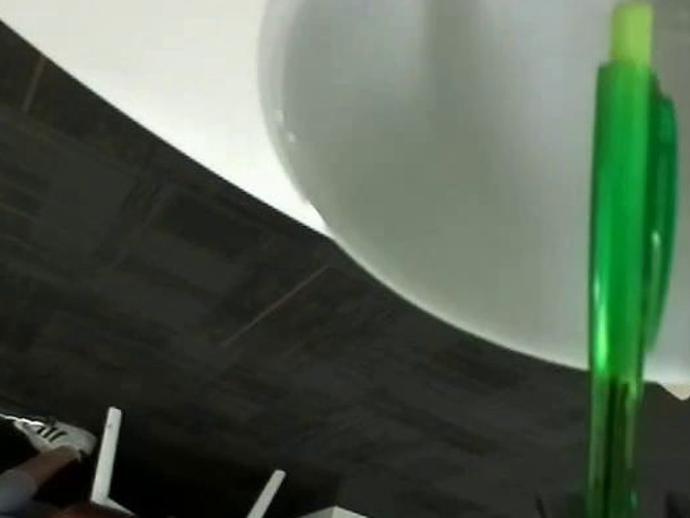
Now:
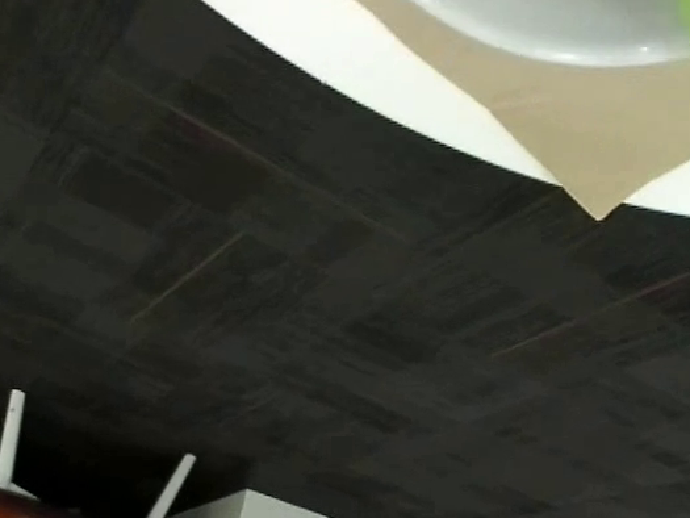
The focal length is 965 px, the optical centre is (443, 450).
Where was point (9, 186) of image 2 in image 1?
[102, 221]
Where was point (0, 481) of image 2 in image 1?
[98, 497]
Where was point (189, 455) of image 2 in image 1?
[279, 471]
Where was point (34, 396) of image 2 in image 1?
[130, 414]
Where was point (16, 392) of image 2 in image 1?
[113, 409]
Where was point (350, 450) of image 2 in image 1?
[436, 471]
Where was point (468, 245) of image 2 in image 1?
hidden
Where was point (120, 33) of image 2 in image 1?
hidden
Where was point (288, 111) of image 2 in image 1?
hidden
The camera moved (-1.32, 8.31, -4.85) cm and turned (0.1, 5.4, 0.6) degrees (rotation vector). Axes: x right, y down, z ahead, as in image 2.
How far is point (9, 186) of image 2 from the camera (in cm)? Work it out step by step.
Match in image 1: (102, 221)
Lens distortion: small
Without the rotation = (102, 221) rotated by (-0.1, -5.4, -0.6) degrees = (-6, 218)
Parallax in y = 218 − 186 = 32 px
Pixels from centre = 218 − 450 = -232 px
Depth = (focal length × move down − pixels from centre × move ahead) ÷ parallax = (965 × 8.31 − (-232) × (-4.85)) ÷ 32 = (8019.15 − 1125.2) ÷ 32 = 6893.95 ÷ 32 = 215.4 cm
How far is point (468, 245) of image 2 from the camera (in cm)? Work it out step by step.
Match in image 1: hidden, so can't triangulate
Depth by eye ≈ 207.5 cm
